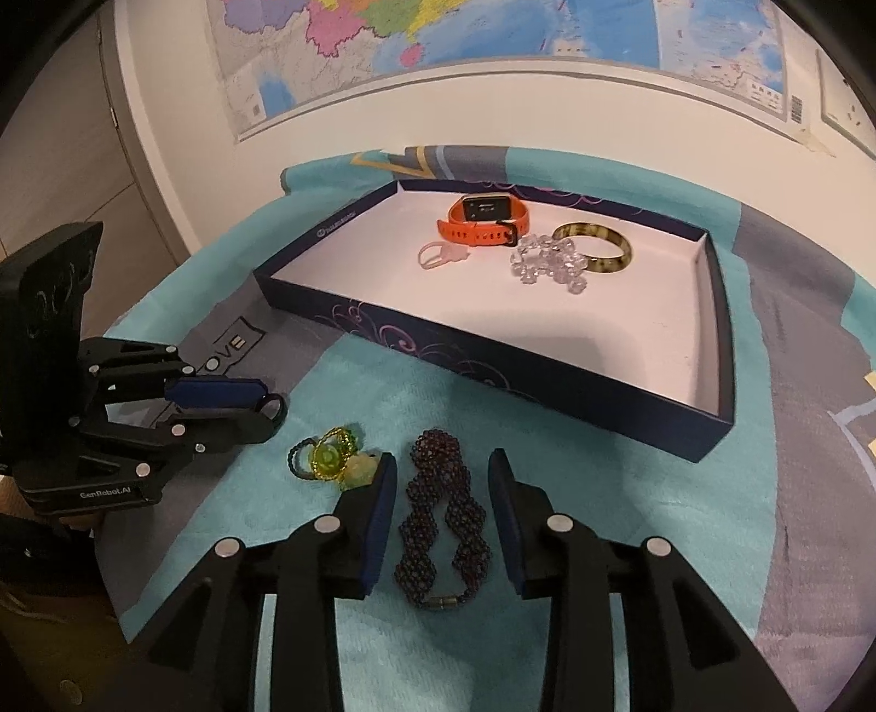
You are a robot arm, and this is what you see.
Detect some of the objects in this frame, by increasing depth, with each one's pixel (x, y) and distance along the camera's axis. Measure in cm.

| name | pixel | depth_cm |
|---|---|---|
| dark beaded bracelet | [436, 455] | 13.7 |
| brown patterned bangle | [595, 264] | 19.7 |
| clear crystal bead bracelet | [535, 256] | 20.6 |
| pink hair tie | [449, 252] | 23.3 |
| orange smartwatch | [494, 219] | 26.5 |

